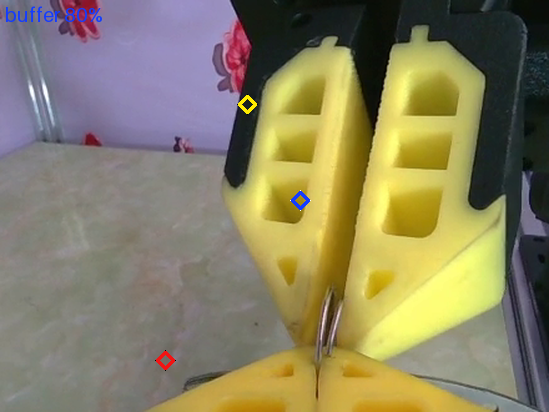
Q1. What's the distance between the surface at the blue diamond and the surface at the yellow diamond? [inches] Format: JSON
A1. {"estimate_in": 1.0}

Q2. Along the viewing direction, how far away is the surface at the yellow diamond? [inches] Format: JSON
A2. {"estimate_in": 4.4}

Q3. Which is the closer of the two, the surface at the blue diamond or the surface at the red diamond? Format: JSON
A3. {"estimate": "surface at the blue diamond"}

